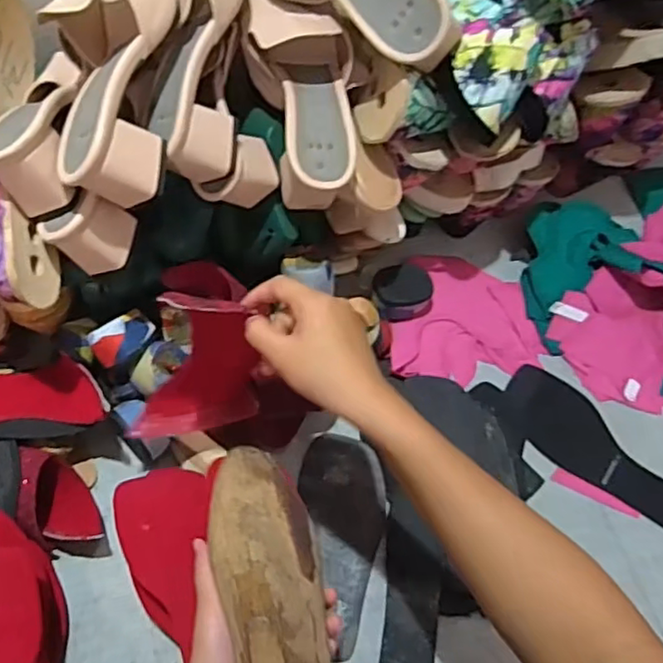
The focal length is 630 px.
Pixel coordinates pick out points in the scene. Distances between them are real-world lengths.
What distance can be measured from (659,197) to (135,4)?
2.121ft

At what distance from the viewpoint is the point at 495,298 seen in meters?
0.738

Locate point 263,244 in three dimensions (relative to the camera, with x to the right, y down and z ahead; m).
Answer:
(-0.069, -0.081, 0.609)

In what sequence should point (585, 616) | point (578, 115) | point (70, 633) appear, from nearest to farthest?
point (585, 616)
point (70, 633)
point (578, 115)

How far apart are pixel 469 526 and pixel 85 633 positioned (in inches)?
14.67

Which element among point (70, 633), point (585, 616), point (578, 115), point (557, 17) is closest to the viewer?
point (585, 616)

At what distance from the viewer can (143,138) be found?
458mm

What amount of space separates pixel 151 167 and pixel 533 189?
0.439 metres

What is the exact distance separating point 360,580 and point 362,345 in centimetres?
26.7

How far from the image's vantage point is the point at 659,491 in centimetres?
65.8

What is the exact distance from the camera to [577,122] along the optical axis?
0.647 metres

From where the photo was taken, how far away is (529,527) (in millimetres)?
382

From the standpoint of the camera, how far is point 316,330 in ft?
1.385

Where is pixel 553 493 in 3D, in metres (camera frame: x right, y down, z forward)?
(0.211, 0.161, 0.647)

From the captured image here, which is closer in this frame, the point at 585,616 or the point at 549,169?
the point at 585,616

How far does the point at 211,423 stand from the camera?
22.81 inches

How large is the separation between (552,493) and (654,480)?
101 millimetres

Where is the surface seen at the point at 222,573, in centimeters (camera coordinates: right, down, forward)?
(-7.7, 16.9, 42.3)

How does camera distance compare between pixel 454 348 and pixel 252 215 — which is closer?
pixel 252 215

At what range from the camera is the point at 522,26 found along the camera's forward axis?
0.552 metres

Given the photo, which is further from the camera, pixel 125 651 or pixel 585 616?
pixel 125 651

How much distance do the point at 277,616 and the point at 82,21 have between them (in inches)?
19.46

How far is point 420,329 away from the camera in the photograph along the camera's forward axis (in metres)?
0.700
